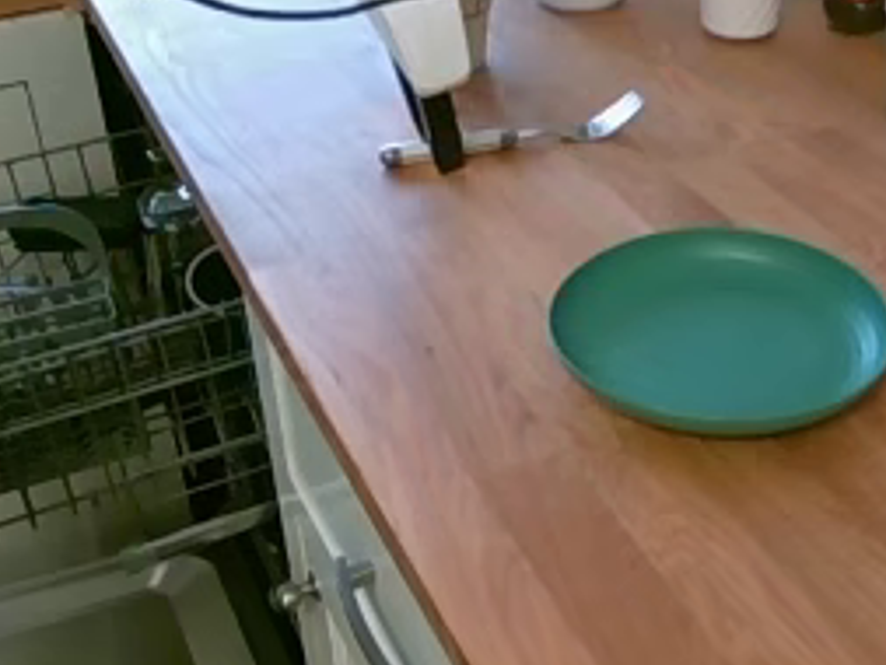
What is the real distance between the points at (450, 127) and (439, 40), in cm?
10.9
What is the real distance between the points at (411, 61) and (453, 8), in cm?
4.0
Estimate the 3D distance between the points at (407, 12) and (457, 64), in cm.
4.4
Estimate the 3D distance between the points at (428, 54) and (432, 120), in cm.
9.5
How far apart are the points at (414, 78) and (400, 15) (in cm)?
4.0
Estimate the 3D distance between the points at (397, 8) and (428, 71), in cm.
4.3
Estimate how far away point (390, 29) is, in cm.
80.2
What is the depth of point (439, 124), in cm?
90.9
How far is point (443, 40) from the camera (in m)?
0.814
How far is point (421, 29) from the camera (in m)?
0.807
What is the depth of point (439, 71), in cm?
82.2
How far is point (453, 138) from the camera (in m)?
0.922
